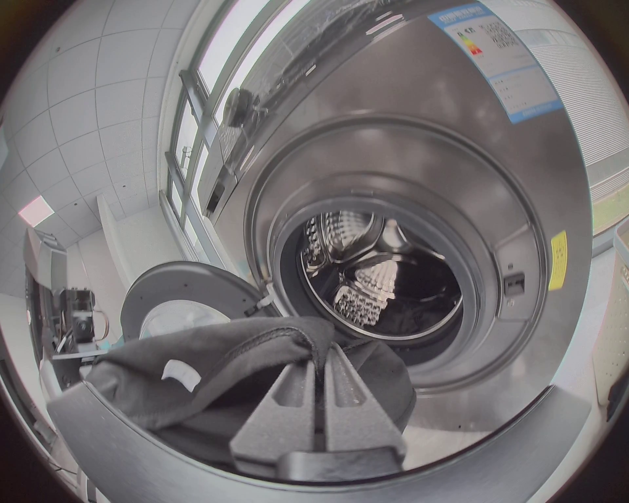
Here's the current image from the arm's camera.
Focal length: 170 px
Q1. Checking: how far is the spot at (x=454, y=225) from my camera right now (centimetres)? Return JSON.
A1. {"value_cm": 12.2}

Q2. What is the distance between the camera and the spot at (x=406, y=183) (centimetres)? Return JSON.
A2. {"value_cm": 13.3}

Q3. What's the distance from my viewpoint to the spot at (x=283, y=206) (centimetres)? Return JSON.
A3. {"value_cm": 23.0}

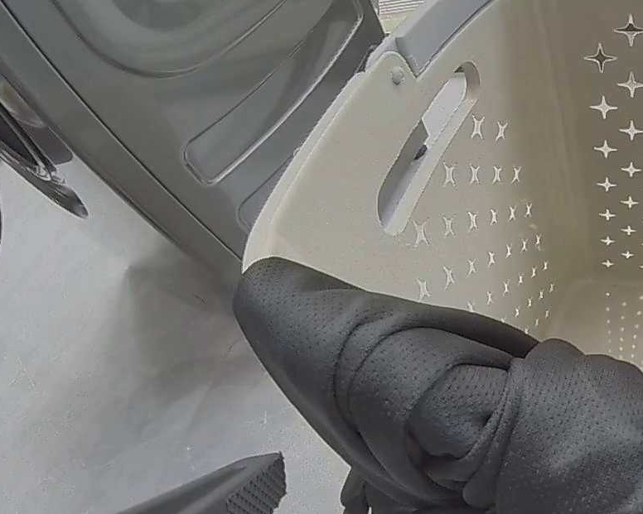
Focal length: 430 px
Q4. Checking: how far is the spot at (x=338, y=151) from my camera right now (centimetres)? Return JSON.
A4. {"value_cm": 16.2}

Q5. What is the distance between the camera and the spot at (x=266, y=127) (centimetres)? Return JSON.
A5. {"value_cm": 43.9}

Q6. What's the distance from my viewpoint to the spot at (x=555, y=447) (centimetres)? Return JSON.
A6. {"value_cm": 7.7}

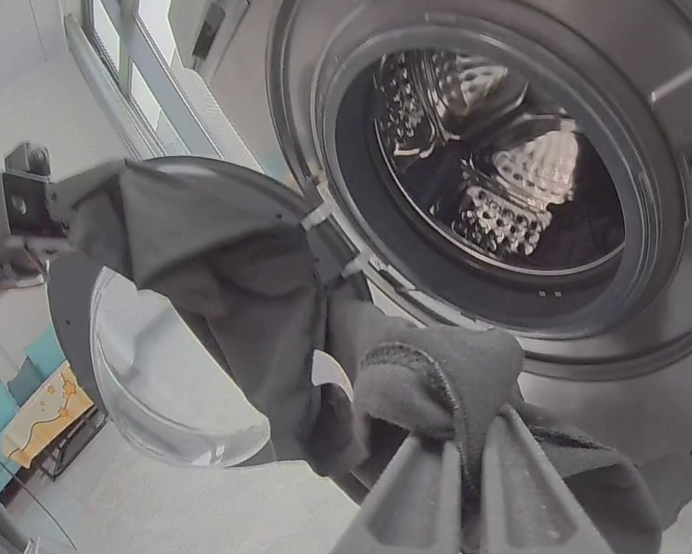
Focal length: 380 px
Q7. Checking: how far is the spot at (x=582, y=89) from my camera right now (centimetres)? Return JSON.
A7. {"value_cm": 16.3}

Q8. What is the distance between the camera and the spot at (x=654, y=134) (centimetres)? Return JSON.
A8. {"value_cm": 15.2}

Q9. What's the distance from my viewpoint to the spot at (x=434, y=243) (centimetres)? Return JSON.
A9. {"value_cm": 46.3}

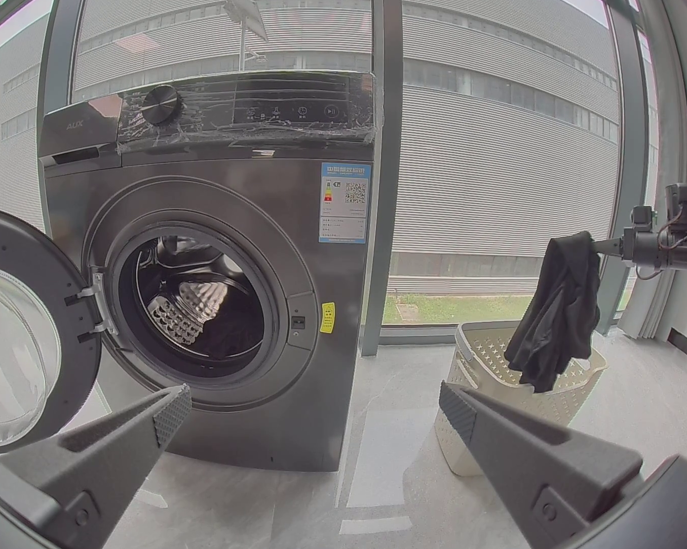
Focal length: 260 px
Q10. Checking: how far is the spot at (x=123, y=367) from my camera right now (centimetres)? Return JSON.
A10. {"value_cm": 42.5}

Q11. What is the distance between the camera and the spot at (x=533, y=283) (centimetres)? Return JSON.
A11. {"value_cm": 118.4}

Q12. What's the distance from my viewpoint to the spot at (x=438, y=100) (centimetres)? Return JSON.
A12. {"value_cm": 82.7}

